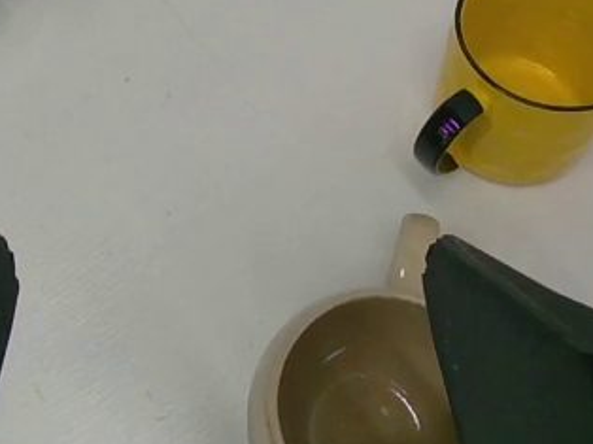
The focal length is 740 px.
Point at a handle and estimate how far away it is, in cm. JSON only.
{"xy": [461, 110], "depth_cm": 32.4}
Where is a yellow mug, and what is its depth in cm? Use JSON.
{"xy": [554, 44], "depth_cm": 38.6}
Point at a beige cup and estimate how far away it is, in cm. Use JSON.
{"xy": [352, 427], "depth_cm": 33.4}
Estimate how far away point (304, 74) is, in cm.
42.9
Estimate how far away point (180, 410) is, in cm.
34.9
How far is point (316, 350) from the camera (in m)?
0.310
